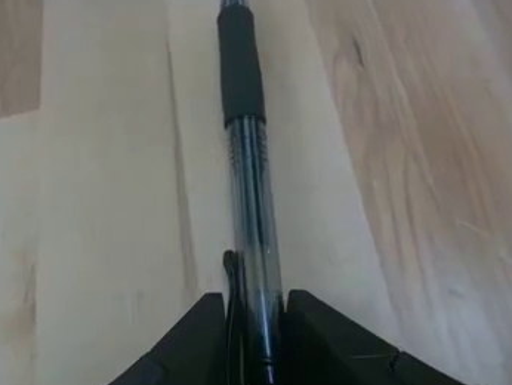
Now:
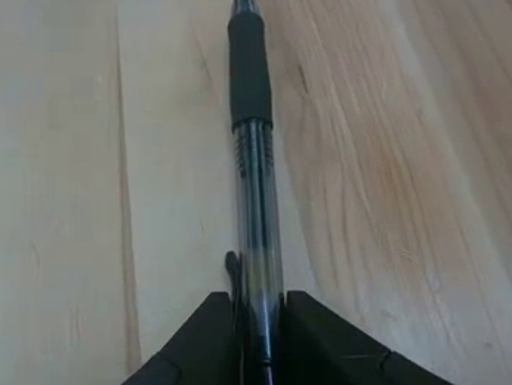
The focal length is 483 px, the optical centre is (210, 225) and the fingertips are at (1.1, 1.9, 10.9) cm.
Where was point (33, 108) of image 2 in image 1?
[85, 96]
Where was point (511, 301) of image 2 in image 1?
out of view
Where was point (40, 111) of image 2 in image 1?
[93, 99]
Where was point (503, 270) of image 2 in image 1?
out of view
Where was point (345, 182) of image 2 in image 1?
[407, 159]
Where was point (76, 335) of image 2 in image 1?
[138, 317]
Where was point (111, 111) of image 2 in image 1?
[163, 97]
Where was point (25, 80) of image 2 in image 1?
[77, 68]
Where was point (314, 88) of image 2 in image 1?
[371, 63]
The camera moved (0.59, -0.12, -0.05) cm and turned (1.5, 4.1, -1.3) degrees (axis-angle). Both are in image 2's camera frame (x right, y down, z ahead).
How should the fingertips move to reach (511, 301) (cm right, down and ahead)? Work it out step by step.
Same point in image 1: out of view, so can't triangulate
Depth ≈ 10.5 cm
Right of the camera = (x − centre x) × depth ÷ focal length = (511 − 210) × 10.5 ÷ 483 = 6.5 cm
Down from the camera = (y − centre y) × depth ÷ focal length = (301 − 225) × 10.5 ÷ 483 = 1.7 cm
Offset = (right, down, depth) − fingertips = (6.5, 1.7, 10.5) − (1.1, 1.9, 10.9) = (5.4, -0.2, -0.4) cm
Between the fingers? no
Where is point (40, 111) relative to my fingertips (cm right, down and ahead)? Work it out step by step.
Same point in image 1: (93, 99)
Lens distortion: small
Corrected for the turn = (93, 99) rotated by (-1.5, -4.1, 1.3) degrees = (59, 107)
Disparity in x = 59 − 40 = 19 px
Pixels from centre = 59 − 210 = -151 px
Depth = (focal length × move right − pixels from centre × move ahead) ÷ disparity = (483 × 0.59 − (-151) × (-0.05)) ÷ 19 = (284.97 − 7.55) ÷ 19 = 277.42 ÷ 19 = 14.6 cm
Right of the camera = (x − centre x) × depth ÷ focal length = (40 − 210) × 14.6 ÷ 483 = -5.1 cm
Down from the camera = (y − centre y) × depth ÷ focal length = (111 − 225) × 14.6 ÷ 483 = -3.4 cm
Offset = (right, down, depth) − fingertips = (-5.1, -3.4, 14.6) − (1.1, 1.9, 10.9) = (-6.2, -5.3, 3.7) cm
Between the fingers? no
